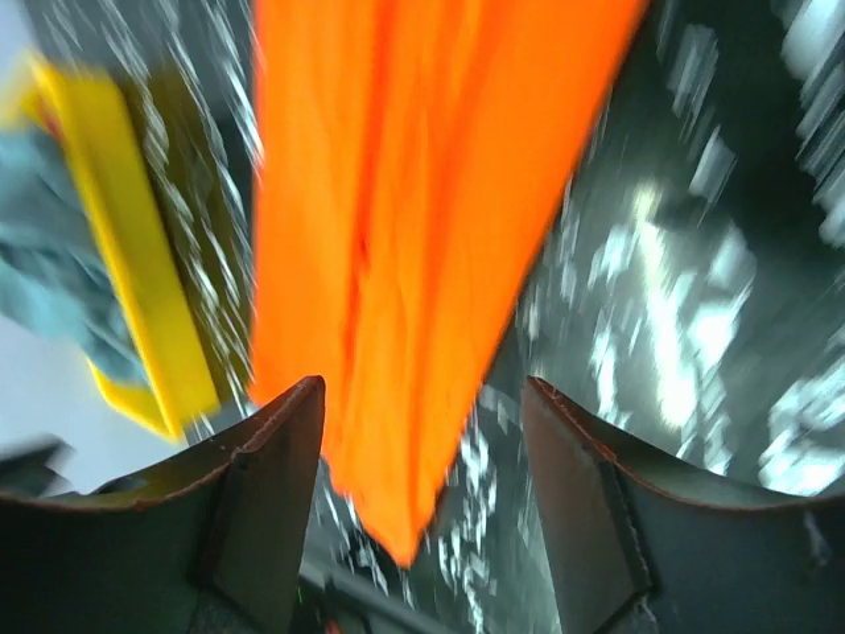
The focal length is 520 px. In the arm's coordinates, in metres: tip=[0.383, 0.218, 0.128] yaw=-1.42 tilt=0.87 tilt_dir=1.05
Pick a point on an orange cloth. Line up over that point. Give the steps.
Orange cloth: pixel (427, 124)
Where the gripper would land: (600, 295)
Gap right in the image ~ -0.093 m
Gap up in the image ~ 0.070 m
Image right, in the arm's axes = (cos(yaw), sin(yaw)) = (cos(-1.42), sin(-1.42)) = (0.150, -0.989)
Image up, in the arm's axes = (-sin(yaw), cos(yaw)) = (0.989, 0.150)
Move = gap right * image right + gap up * image up = -0.093 * (0.150, -0.989) + 0.070 * (0.989, 0.150) = (0.055, 0.102) m
Target = tip + move = (0.383, 0.218) + (0.055, 0.102) = (0.438, 0.320) m
Length of the move = sqrt(0.055**2 + 0.102**2) = 0.116 m
Already lined up (within 0.02 m)? 0.116 >= 0.02, so no
